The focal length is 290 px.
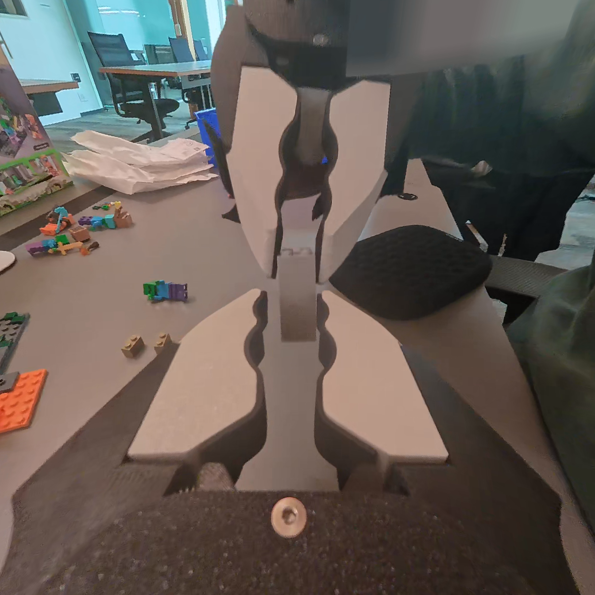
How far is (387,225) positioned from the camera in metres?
0.441

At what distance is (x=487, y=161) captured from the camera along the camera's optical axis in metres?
0.329

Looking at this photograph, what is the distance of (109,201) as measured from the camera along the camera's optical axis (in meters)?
0.494

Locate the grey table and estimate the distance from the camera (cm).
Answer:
(96, 324), 26.6 cm

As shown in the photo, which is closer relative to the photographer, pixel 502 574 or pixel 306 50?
pixel 502 574

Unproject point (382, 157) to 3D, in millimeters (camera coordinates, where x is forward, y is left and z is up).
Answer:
(131, -36, 60)

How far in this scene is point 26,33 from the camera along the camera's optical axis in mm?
4142

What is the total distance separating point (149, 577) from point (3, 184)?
61.3cm

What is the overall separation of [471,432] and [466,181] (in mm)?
957

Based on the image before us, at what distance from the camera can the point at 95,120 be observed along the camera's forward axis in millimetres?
4623

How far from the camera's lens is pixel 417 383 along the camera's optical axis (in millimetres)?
80

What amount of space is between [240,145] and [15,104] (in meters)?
0.571

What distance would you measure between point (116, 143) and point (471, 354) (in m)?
0.640

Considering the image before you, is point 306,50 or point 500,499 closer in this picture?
point 500,499

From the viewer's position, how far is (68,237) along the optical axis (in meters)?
0.393

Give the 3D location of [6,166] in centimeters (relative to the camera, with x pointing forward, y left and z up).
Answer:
(44.6, 43.4, 19.3)

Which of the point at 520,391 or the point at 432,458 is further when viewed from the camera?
the point at 520,391

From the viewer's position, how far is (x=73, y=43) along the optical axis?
4.776m
